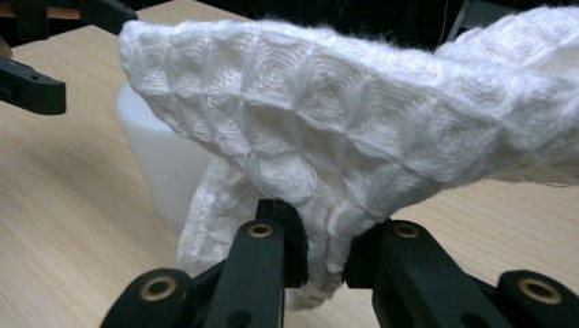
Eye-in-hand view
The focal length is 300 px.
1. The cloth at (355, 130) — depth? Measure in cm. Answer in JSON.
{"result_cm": 5.9}
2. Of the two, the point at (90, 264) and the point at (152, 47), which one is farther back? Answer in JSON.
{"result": "point at (90, 264)"}
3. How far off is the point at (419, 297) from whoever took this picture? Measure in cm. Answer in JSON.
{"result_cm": 5.3}
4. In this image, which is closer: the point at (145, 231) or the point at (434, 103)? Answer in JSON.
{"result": "point at (434, 103)"}
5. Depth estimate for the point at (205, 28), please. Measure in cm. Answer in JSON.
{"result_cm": 6.2}
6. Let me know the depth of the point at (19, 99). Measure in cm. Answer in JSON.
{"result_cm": 14.8}
